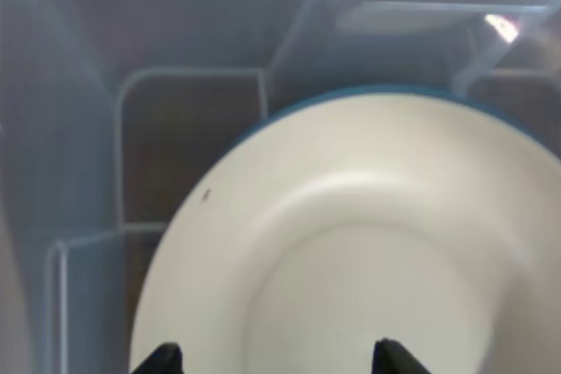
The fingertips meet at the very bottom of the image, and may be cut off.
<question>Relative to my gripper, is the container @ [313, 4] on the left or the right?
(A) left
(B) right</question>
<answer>B</answer>
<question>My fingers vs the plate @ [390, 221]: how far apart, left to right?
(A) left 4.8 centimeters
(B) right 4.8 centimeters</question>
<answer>B</answer>
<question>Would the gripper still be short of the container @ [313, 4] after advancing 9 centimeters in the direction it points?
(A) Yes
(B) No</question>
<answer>A</answer>
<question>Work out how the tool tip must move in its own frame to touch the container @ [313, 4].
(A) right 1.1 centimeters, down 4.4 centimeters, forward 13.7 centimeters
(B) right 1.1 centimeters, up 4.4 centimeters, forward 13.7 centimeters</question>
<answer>B</answer>
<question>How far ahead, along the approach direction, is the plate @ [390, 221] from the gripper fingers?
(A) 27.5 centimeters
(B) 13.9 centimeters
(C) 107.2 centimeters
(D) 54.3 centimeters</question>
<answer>B</answer>
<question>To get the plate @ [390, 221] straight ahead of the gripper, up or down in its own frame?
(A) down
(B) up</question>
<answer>A</answer>
